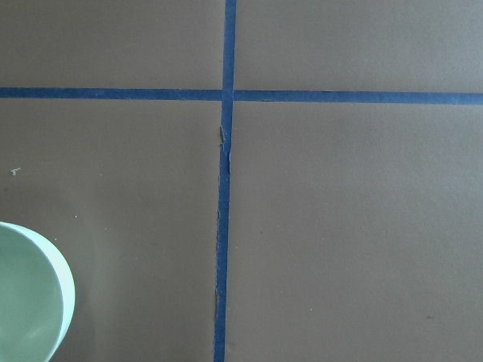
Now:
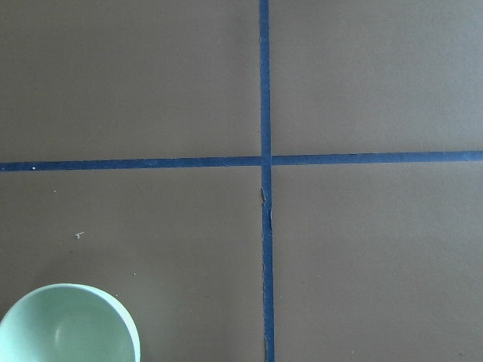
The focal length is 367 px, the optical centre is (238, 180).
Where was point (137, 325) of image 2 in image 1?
[75, 273]
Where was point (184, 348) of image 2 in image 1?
[128, 299]
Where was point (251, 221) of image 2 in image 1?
[207, 162]
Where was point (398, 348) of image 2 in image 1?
[361, 308]
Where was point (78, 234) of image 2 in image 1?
[13, 170]
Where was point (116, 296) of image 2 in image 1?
[54, 240]
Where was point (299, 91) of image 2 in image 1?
[269, 16]
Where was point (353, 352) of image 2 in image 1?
[311, 309]
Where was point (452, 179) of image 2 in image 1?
[436, 124]
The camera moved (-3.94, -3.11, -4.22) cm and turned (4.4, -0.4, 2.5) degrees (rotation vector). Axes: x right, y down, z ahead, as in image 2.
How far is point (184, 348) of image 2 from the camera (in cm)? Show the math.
In image 1: (128, 299)
Lens distortion: small
With the camera's turn undone = (128, 299) rotated by (-4.4, 0.4, -2.5) degrees = (134, 336)
Shift in x = 134 - 184 = -50 px
Pixels from centre = 134 - 238 = -104 px
Depth = (focal length * move right - pixels from centre * move ahead) / shift = (367 * (-3.94) - (-104) * (-4.22)) / (-50) = (-1445.98 - 438.88) / (-50) = -1884.86 / (-50) = 37.7 cm
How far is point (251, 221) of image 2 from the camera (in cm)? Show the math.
In image 1: (207, 162)
Lens distortion: small
With the camera's turn undone = (207, 162) rotated by (-4.4, 0.4, -2.5) degrees = (209, 192)
Shift in x = 209 - 251 = -42 px
Pixels from centre = 209 - 238 = -29 px
Depth = (focal length * move right - pixels from centre * move ahead) / shift = (367 * (-3.94) - (-29) * (-4.22)) / (-42) = (-1445.98 - 122.38) / (-42) = -1568.36 / (-42) = 37.3 cm
